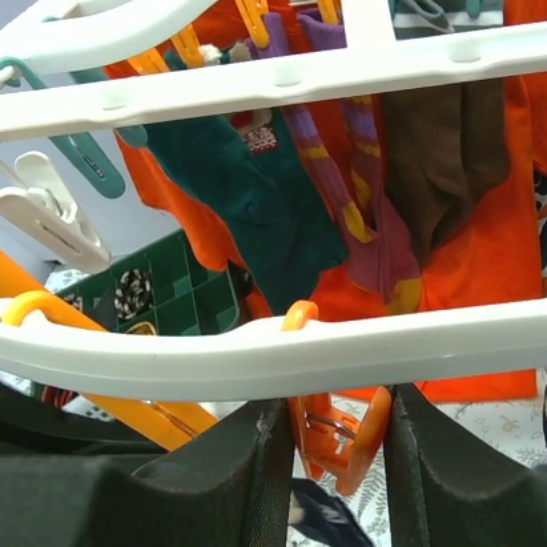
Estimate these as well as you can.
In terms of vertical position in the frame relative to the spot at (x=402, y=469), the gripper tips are further up.
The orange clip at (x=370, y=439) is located 0.029m from the end effector's fingertips.
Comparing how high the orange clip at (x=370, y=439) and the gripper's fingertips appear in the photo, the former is lower.
